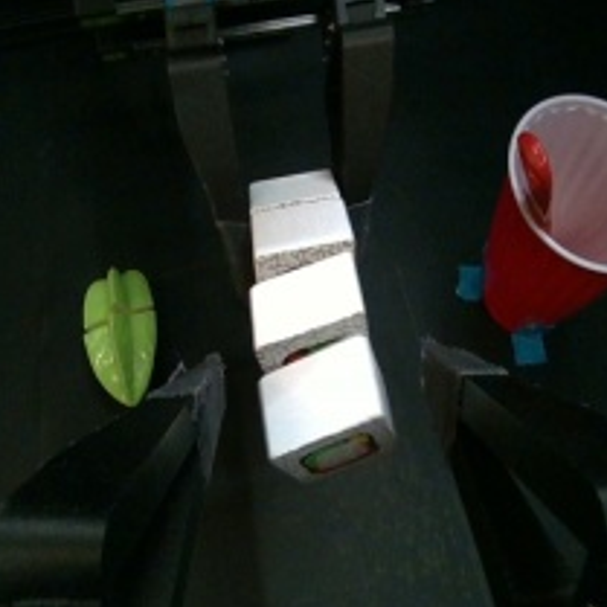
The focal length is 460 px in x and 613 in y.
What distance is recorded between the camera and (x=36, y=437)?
1.045ft

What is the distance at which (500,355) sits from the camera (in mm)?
354

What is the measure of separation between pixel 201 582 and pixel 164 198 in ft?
0.789

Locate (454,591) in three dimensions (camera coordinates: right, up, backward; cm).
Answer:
(9.7, -13.9, -29.1)

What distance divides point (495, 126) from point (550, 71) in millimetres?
96

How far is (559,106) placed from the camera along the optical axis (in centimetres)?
29.6

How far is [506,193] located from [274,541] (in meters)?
0.227

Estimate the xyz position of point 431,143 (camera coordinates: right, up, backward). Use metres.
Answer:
(0.122, 0.114, -0.438)

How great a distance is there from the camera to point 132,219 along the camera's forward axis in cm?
39.4

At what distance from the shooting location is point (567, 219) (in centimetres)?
34.1

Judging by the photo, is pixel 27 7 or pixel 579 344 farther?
pixel 27 7

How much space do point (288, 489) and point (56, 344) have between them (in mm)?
197

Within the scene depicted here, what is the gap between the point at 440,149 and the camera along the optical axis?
1.428 feet

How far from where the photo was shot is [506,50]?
1.620ft

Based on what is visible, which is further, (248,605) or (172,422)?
(248,605)

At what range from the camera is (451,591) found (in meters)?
0.291

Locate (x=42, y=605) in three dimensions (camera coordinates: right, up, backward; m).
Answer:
(-0.040, -0.035, -0.069)

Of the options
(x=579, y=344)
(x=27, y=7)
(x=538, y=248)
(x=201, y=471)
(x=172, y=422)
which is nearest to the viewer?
(x=172, y=422)

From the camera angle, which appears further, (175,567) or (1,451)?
(1,451)

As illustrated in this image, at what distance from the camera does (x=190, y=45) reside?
0.160 meters

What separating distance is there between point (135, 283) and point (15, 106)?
9.06 inches

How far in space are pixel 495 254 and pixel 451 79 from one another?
0.683 feet

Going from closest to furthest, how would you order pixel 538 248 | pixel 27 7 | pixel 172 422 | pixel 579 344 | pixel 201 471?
pixel 172 422 → pixel 201 471 → pixel 538 248 → pixel 579 344 → pixel 27 7
